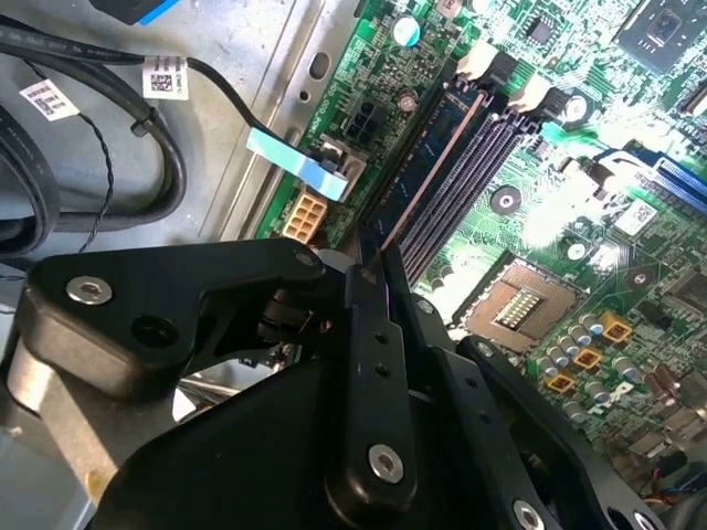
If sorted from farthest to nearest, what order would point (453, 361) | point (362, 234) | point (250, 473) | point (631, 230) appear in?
1. point (631, 230)
2. point (362, 234)
3. point (453, 361)
4. point (250, 473)

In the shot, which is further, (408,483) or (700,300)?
(700,300)

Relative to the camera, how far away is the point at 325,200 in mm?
156

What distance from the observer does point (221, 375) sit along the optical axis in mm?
228

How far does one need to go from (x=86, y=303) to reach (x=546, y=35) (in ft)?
0.49

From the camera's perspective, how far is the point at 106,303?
6.9 centimetres

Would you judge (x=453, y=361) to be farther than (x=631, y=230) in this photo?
No

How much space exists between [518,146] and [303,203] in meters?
0.08

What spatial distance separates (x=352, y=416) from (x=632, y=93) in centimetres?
15.1

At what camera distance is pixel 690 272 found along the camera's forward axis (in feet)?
0.61

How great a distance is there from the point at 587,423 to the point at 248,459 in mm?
233

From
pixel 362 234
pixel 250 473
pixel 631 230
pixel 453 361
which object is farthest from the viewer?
pixel 631 230

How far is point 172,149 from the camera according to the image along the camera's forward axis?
0.16m

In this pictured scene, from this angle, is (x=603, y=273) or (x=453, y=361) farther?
(x=603, y=273)

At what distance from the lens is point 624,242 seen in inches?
7.05

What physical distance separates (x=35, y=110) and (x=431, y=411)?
0.18 meters

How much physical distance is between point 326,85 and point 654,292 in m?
0.17

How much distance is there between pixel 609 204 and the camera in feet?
0.56

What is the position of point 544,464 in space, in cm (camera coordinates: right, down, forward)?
(4.0, 4.2, 9.1)

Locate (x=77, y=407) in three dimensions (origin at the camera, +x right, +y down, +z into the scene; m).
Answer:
(-0.040, 0.021, 0.062)

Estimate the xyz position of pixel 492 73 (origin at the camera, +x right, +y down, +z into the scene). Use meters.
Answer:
(0.041, -0.057, 0.129)

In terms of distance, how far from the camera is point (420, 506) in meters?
0.07

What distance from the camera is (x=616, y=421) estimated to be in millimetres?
236
